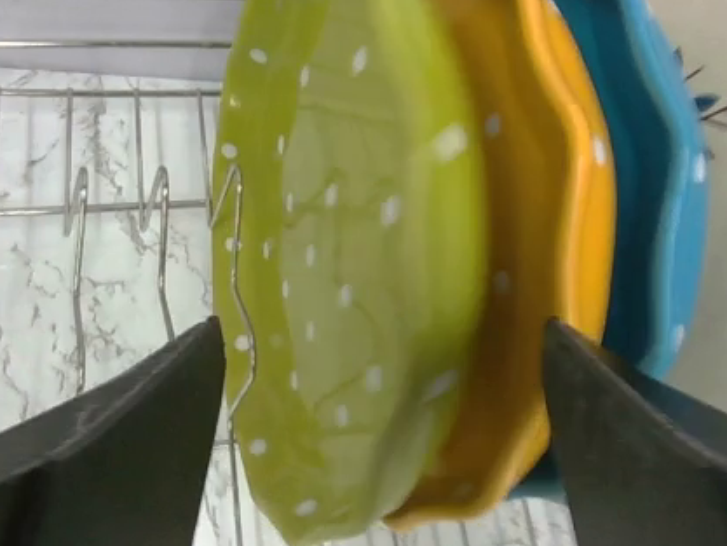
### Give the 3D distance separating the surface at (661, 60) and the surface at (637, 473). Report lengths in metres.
0.116

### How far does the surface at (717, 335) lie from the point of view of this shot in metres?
0.197

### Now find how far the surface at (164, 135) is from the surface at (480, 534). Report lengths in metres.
0.246

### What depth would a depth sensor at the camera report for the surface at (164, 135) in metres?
0.347

